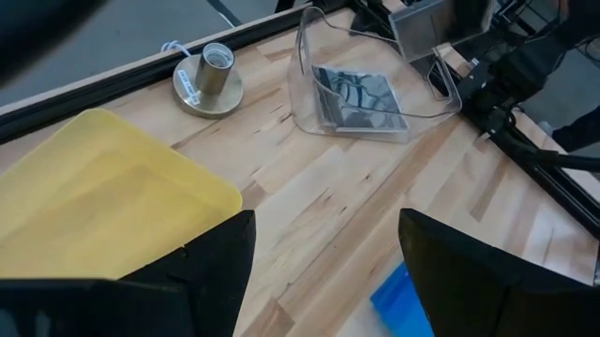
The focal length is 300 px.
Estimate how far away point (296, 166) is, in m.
0.44
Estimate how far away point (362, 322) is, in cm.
36.8
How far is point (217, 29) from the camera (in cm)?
175.1
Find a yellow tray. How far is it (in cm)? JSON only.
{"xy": [109, 200], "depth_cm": 33.2}
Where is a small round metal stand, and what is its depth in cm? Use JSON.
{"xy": [207, 80], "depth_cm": 38.8}
